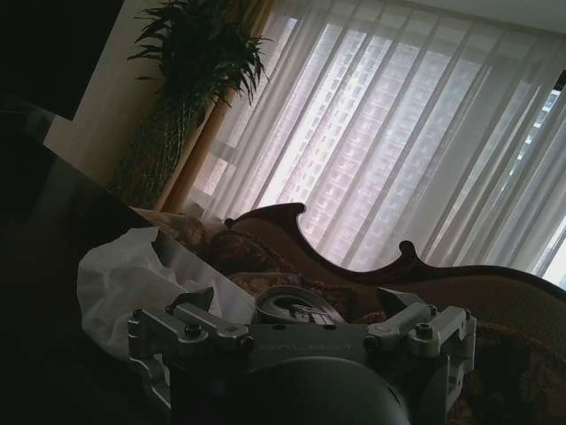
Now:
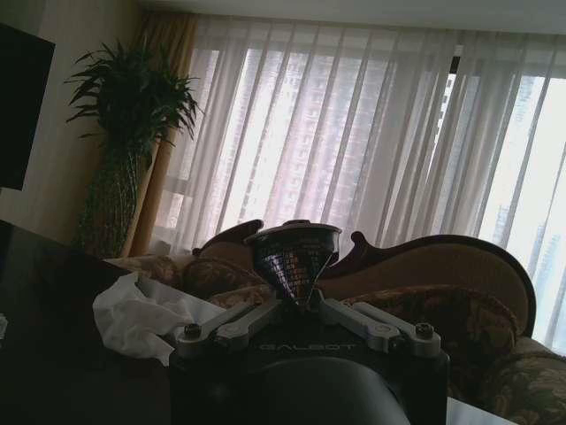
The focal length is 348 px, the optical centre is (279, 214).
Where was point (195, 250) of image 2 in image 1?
[227, 220]
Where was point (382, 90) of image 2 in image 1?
[469, 92]
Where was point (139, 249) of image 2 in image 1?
[173, 206]
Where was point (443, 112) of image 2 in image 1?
[536, 129]
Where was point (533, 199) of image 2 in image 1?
out of view
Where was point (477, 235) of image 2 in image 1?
[542, 276]
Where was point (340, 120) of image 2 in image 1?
[414, 114]
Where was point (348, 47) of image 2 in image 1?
[439, 38]
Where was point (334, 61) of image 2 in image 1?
[421, 51]
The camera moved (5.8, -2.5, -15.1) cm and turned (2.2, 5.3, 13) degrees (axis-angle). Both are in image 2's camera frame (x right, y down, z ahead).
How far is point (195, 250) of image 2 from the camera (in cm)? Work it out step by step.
Match in image 1: (227, 220)
Lens distortion: small
Corrected for the turn = (227, 220) rotated by (-2.2, -5.3, -13) degrees = (198, 249)
Shift in x = 198 - 195 = 3 px, too small to triangulate
Depth by eye: about 200.9 cm
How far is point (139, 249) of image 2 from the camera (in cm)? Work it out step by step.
Match in image 1: (173, 206)
Lens distortion: small
Corrected for the turn = (173, 206) rotated by (-2.2, -5.3, -13) degrees = (139, 248)
Shift in y = 248 - 249 = -1 px, too small to triangulate
Depth by eye: about 279.6 cm
